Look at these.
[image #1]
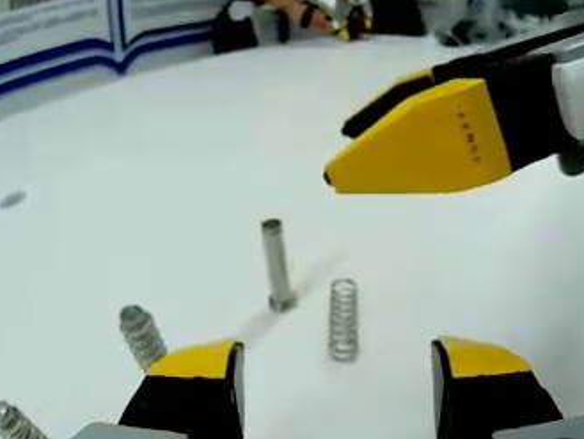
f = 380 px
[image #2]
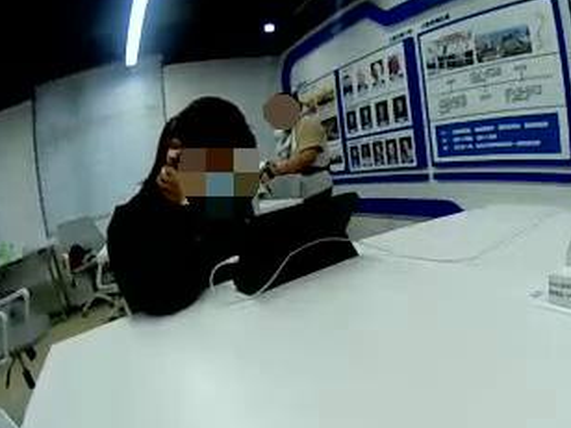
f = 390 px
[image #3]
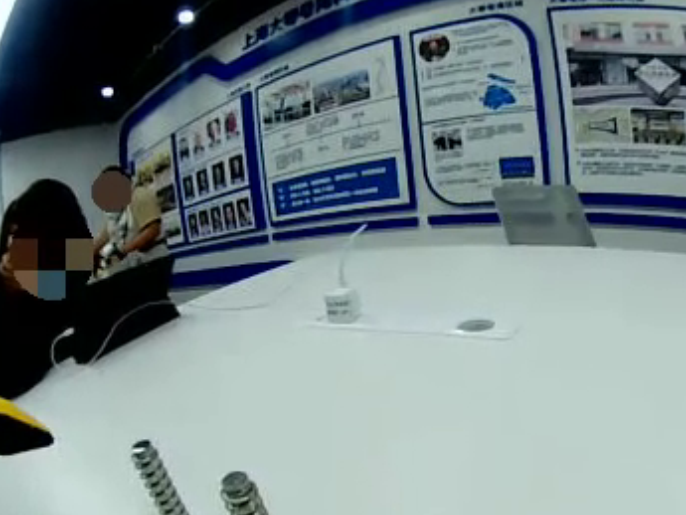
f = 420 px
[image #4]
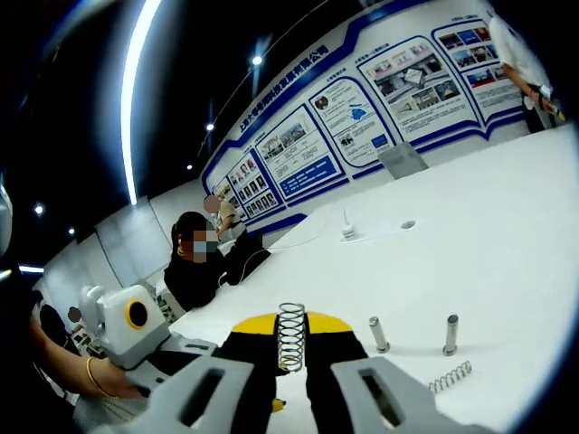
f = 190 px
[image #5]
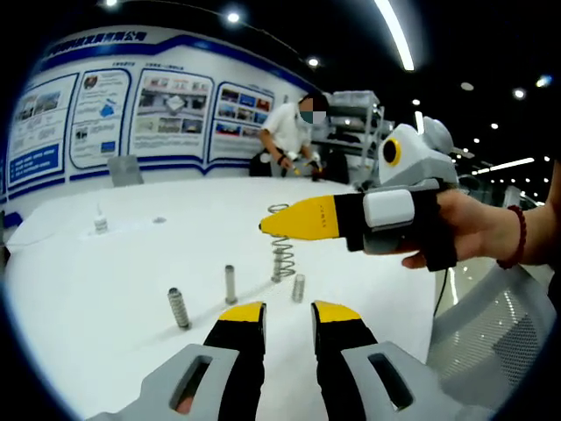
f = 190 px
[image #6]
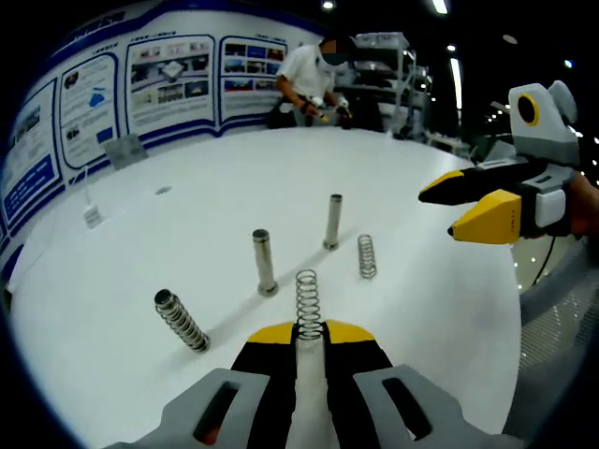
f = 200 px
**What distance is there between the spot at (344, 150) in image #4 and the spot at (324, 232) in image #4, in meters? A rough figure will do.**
Just about 1.75 m.

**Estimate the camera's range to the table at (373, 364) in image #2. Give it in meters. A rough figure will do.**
It's 0.32 m away.

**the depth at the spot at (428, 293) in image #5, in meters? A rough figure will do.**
Estimated at 0.26 m.

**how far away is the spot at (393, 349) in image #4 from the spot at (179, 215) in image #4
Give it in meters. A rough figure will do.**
I'd say 4.98 m.

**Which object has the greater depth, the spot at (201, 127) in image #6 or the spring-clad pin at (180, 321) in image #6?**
It would be the spot at (201, 127) in image #6.

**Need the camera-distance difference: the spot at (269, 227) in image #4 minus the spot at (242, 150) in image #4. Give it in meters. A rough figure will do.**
0.62 m farther.

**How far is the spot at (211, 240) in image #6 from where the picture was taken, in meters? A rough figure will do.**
The depth is 0.21 m.

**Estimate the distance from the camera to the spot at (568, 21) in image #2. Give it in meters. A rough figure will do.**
1.57 m, roughly.

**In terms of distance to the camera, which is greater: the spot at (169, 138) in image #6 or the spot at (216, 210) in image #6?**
My answer is the spot at (169, 138) in image #6.

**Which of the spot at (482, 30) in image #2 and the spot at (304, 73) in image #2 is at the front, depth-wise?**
It's the spot at (482, 30) in image #2.

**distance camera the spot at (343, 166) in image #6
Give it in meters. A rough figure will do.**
0.46 m from the camera.

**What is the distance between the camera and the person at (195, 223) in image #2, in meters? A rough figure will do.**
Its depth is about 0.72 m.

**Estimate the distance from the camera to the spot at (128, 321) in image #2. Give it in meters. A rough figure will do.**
Depth: 0.62 m.

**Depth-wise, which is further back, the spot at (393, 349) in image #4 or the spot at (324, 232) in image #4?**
I'd go with the spot at (324, 232) in image #4.

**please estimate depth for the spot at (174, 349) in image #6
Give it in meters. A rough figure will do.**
Roughly 0.10 m.

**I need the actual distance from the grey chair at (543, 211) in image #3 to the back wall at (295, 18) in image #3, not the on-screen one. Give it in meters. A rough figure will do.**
I get 2.27 m.

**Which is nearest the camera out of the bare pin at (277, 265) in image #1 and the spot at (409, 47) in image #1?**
That's the bare pin at (277, 265) in image #1.

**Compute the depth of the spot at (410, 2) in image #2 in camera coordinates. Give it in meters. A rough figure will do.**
Depth: 2.67 m.

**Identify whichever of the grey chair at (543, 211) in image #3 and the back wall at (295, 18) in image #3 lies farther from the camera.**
I think the back wall.

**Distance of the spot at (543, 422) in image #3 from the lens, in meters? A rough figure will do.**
That's 0.23 m.

